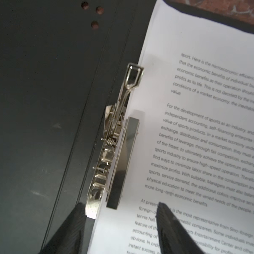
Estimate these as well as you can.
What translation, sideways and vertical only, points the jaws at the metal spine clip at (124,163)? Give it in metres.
The move is 0.005 meters right and 0.012 meters up.
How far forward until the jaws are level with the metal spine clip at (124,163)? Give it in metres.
About 0.029 meters, forward only.
